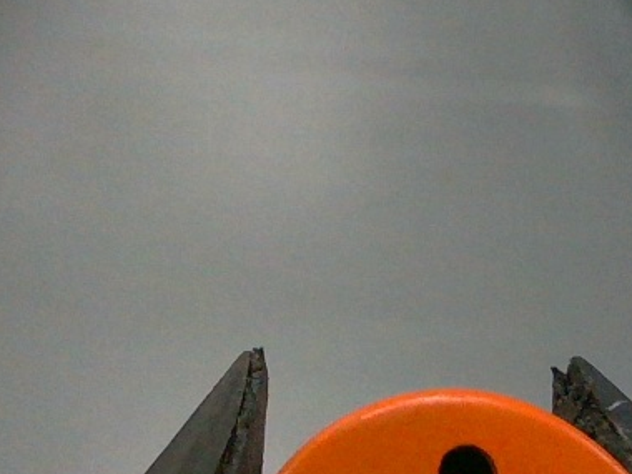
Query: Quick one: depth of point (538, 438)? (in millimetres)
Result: 73mm.
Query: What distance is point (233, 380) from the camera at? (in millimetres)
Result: 92mm.
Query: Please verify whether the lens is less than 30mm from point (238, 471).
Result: No.
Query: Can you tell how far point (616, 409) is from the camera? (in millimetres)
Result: 76mm.
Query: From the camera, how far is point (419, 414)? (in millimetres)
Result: 67mm.
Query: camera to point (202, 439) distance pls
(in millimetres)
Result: 82mm.
